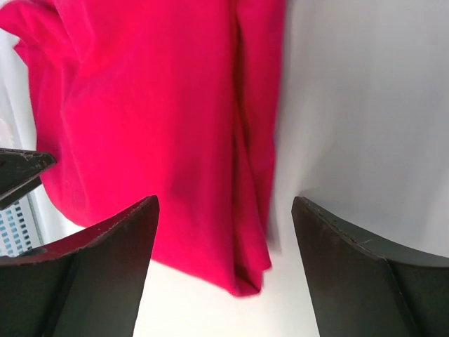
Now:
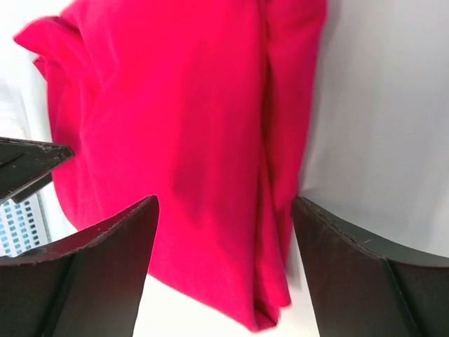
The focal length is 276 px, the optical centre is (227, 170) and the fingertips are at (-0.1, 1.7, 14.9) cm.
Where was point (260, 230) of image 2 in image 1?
[238, 194]
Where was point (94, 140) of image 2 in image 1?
[75, 120]
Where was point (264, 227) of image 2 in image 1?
[241, 189]
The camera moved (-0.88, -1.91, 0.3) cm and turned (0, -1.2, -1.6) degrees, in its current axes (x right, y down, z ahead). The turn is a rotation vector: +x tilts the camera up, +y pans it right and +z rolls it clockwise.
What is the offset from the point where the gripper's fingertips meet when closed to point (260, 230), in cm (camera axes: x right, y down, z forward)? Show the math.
Match in image 1: (238, 194)
Lens distortion: small
Without the rotation = (238, 194) rotated by (0, 1.2, 1.6) degrees = (243, 194)
Shift in y = 194 - 230 = -36 px
Pixels from centre = 194 - 170 = 24 px
Depth = (focal length × move down - pixels from centre × move ahead) / shift = (276 × (-1.91) - 24 × 0.3) / (-36) = (-527.16 - 7.2) / (-36) = -534.36 / (-36) = 14.8 cm
Right of the camera = (x - centre x) × depth / focal length = (260 - 227) × 14.8 / 276 = 1.8 cm
Down from the camera = (y - centre y) × depth / focal length = (230 - 170) × 14.8 / 276 = 3.2 cm
From the fingertips = (right, down, depth) - fingertips = (1.8, 3.2, 14.8) - (-0.1, 1.7, 14.9) = (1.9, 1.5, -0.1) cm
Between the fingers? yes
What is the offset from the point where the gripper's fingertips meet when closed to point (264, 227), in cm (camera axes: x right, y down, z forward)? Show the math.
Match in image 1: (241, 189)
Lens distortion: small
Without the rotation = (241, 189) rotated by (0, 1.2, 1.6) degrees = (246, 189)
Shift in y = 189 - 227 = -38 px
Pixels from centre = 189 - 170 = 19 px
Depth = (focal length × move down - pixels from centre × move ahead) / shift = (276 × (-1.91) - 19 × 0.3) / (-38) = (-527.16 - 5.7) / (-38) = -532.86 / (-38) = 14.0 cm
Right of the camera = (x - centre x) × depth / focal length = (264 - 227) × 14.0 / 276 = 1.9 cm
Down from the camera = (y - centre y) × depth / focal length = (227 - 170) × 14.0 / 276 = 2.9 cm
From the fingertips = (right, down, depth) - fingertips = (1.9, 2.9, 14.0) - (-0.1, 1.7, 14.9) = (2.0, 1.2, -0.9) cm
Between the fingers? yes
